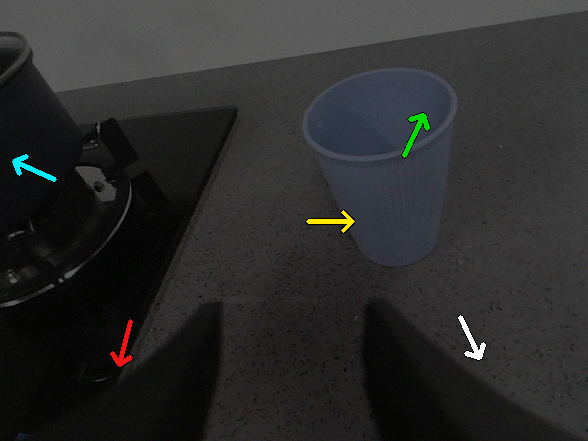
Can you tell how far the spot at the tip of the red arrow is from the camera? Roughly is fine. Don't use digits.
Twelve inches
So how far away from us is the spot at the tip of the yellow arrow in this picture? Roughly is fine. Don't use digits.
Eleven inches
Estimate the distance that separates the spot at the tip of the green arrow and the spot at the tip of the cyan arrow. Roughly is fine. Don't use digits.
Eleven inches
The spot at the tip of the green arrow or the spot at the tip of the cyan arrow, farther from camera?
The spot at the tip of the cyan arrow
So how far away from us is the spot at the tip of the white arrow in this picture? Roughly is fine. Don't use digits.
Ten inches
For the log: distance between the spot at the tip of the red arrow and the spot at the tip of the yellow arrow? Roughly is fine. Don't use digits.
Seven inches
